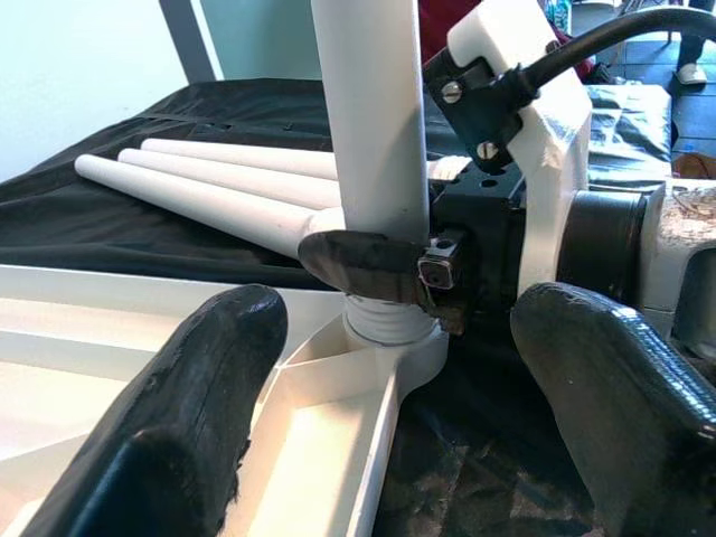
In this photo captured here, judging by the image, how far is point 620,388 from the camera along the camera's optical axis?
66 mm

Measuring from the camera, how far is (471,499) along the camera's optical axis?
0.17 m

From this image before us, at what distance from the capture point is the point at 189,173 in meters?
0.41

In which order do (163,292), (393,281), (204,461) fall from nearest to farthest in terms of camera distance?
(204,461) < (393,281) < (163,292)

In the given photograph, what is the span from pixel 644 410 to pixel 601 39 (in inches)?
4.04

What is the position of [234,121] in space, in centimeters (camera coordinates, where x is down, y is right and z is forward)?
(-19.4, -16.9, 59.3)

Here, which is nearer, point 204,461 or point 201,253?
point 204,461

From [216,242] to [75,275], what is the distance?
10.9cm

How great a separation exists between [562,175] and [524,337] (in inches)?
2.38

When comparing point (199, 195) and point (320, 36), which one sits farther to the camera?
point (199, 195)

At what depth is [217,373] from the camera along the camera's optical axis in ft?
0.23

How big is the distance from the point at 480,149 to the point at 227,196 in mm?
247

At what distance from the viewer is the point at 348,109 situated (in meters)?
0.17

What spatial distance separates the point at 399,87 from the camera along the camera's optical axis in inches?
6.24

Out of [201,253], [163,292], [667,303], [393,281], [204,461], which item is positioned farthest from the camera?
[201,253]

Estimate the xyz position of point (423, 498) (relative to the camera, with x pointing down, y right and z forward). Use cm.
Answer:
(8.9, 2.3, 17.5)

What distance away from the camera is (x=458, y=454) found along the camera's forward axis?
7.33 inches

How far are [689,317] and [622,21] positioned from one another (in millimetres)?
87

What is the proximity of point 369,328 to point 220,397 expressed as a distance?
136 millimetres

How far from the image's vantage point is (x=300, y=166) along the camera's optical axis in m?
0.37

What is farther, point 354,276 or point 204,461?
point 354,276

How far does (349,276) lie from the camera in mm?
189

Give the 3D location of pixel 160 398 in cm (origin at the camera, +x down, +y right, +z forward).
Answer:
(1.7, -2.7, 6.0)
